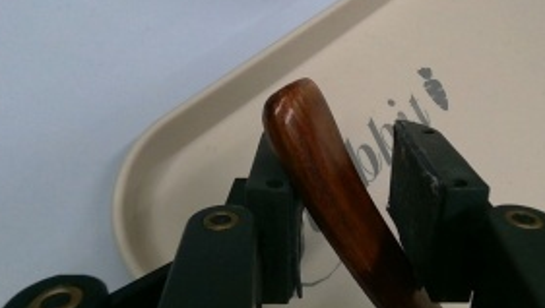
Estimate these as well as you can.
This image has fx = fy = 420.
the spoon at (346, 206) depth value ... 8.2 centimetres
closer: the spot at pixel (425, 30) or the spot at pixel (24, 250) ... the spot at pixel (24, 250)
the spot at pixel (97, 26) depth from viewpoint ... 14.9 centimetres
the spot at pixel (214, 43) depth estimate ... 15.6 centimetres
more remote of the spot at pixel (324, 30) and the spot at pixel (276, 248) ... the spot at pixel (324, 30)
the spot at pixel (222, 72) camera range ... 15.2 centimetres
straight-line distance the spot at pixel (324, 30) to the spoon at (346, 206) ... 8.9 centimetres
